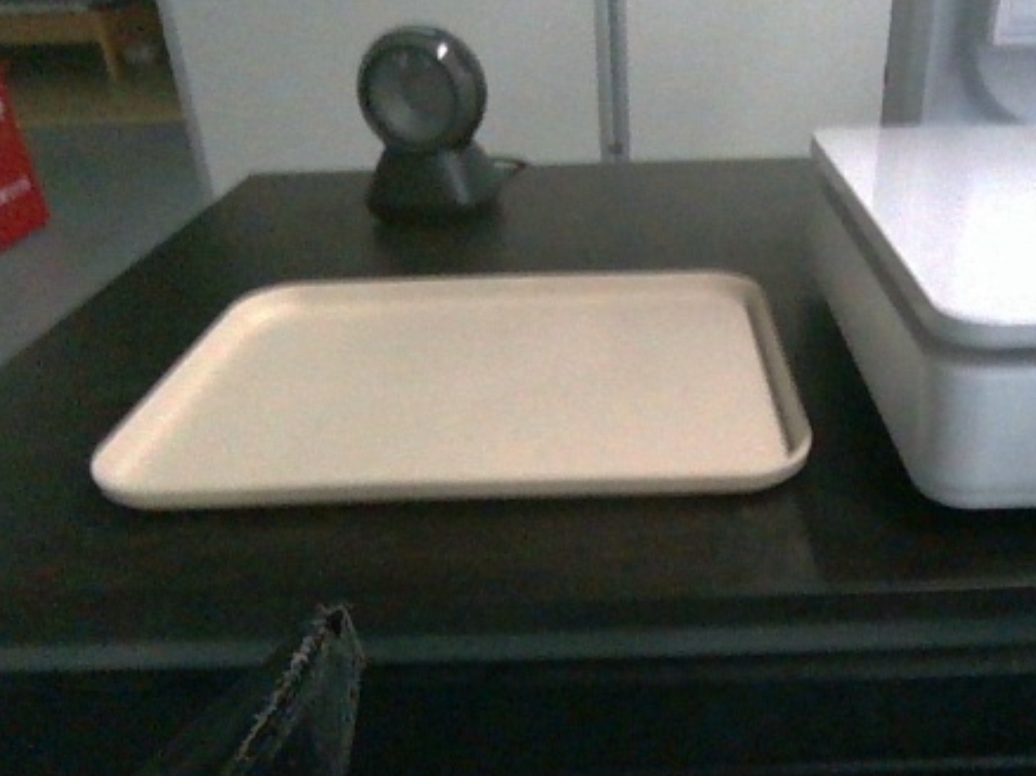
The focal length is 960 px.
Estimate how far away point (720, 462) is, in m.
0.404
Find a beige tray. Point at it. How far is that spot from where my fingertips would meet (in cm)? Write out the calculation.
Where the fingertips would meet: pixel (742, 650), depth ≈ 10.0 cm
Beige tray: pixel (644, 379), depth ≈ 47.4 cm
Ahead = object depth - fingertip depth = 47.4 - 10.0 = 37.4 cm
Right of the fingertips ≈ -1.6 cm
Down from the fingertips ≈ -5.0 cm
Total distance = √(ahead² + right² + down²) = √(37.4² + (-1.6)² + (-5.0)²) = 37.8 cm
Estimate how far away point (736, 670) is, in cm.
34.6
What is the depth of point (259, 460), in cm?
42.1
